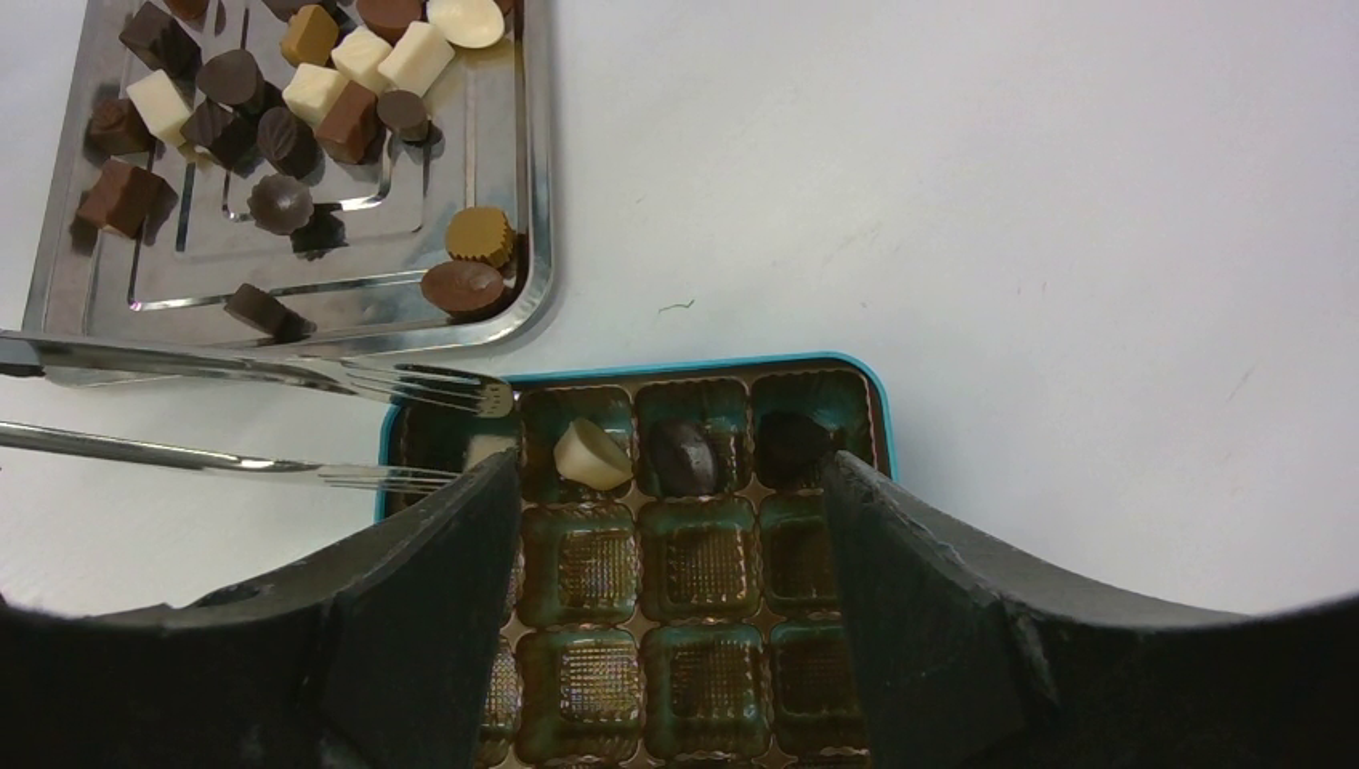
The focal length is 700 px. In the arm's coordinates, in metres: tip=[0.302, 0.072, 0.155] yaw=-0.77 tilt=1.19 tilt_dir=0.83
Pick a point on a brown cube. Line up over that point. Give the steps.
Brown cube: pixel (120, 201)
Spot straight below the gripper: (691, 527)
Gap right in the picture ≈ -0.283 m
Gap up in the picture ≈ 0.160 m
Picture right, in the arm's axes = (cos(yaw), sin(yaw)) = (cos(-0.77), sin(-0.77)) = (0.718, -0.696)
Picture up, in the arm's axes = (-sin(yaw), cos(yaw)) = (0.696, 0.718)
Move = gap right · picture right + gap up · picture up = -0.283 · (0.718, -0.696) + 0.160 · (0.696, 0.718) = (-0.092, 0.312) m
New position = tip + move = (0.302, 0.072) + (-0.092, 0.312) = (0.210, 0.384) m
Length of the move = √((-0.092)² + 0.312²) = 0.325 m
Lined up before moving (within 0.02 m)? 0.325 ≥ 0.02, so no
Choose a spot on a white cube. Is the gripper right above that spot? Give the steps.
White cube: pixel (422, 55)
Spot straight below the gripper: (691, 527)
Gap right in the picture ≈ -0.136 m
Gap up in the picture ≈ 0.235 m
Picture right, in the arm's axes = (cos(yaw), sin(yaw)) = (cos(-0.77), sin(-0.77)) = (0.718, -0.696)
Picture up, in the arm's axes = (-sin(yaw), cos(yaw)) = (0.696, 0.718)
Move = gap right · picture right + gap up · picture up = -0.136 · (0.718, -0.696) + 0.235 · (0.696, 0.718) = (0.066, 0.263) m
New position = tip + move = (0.302, 0.072) + (0.066, 0.263) = (0.368, 0.335) m
Length of the move = √(0.066² + 0.263²) = 0.271 m
Lined up (within 0.02 m)? 0.271 ≥ 0.02, so no
